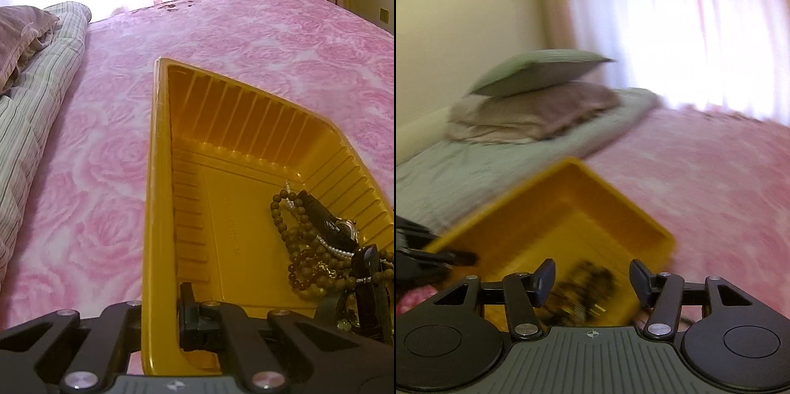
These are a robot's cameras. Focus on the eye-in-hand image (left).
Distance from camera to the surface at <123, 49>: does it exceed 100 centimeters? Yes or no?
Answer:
no
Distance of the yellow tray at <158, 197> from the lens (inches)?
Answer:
about 5.4 inches
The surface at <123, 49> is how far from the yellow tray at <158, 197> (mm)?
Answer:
about 746 millimeters
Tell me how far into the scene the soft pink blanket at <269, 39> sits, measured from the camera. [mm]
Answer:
about 676 millimeters
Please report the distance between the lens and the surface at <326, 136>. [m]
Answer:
about 0.302 meters
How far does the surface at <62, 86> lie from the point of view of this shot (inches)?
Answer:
about 20.3 inches
